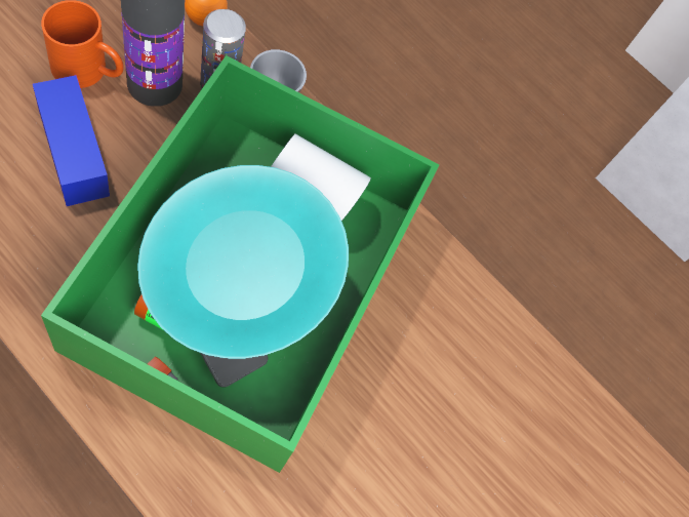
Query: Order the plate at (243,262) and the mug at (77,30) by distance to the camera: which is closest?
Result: the plate
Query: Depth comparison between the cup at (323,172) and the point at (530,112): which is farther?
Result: the point at (530,112)
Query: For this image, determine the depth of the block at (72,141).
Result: 103.6 centimeters
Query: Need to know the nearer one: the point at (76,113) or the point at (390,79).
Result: the point at (76,113)
